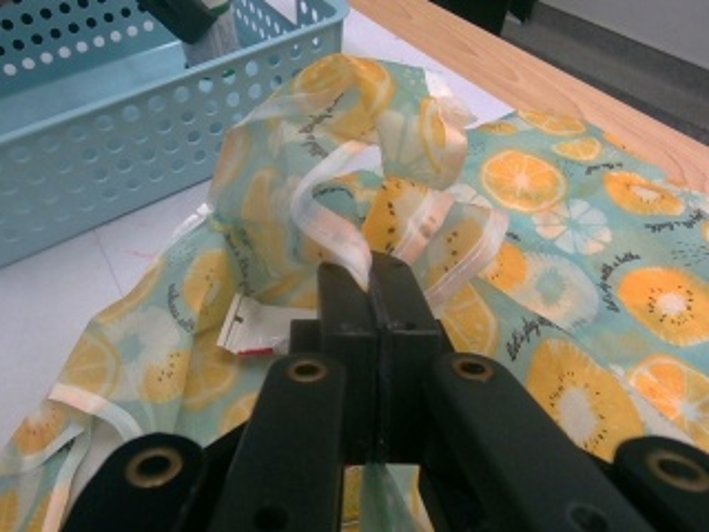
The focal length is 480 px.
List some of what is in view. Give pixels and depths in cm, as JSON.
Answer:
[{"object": "orange-print cloth bag", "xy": [623, 289], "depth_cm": 26.4}]

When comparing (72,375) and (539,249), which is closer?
(72,375)

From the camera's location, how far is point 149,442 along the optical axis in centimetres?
5.9

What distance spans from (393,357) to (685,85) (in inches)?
68.85

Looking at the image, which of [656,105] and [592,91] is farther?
[656,105]

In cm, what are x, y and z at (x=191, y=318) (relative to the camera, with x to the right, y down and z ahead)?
(-7.3, 2.3, 21.0)

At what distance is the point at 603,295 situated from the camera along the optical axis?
0.859 ft

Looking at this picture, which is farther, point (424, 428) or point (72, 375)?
point (72, 375)

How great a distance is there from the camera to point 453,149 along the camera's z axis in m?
0.140

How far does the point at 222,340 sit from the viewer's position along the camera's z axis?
0.742 ft

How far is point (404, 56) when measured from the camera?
0.423m

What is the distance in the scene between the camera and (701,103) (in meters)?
1.433

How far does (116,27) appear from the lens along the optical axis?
1.296ft

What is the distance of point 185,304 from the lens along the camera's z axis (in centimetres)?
21.0

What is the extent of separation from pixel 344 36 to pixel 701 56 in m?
1.412

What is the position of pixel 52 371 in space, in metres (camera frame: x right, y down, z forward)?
(-0.155, 0.054, 0.235)

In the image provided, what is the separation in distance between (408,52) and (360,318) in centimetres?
39.8

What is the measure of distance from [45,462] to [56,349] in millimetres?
61
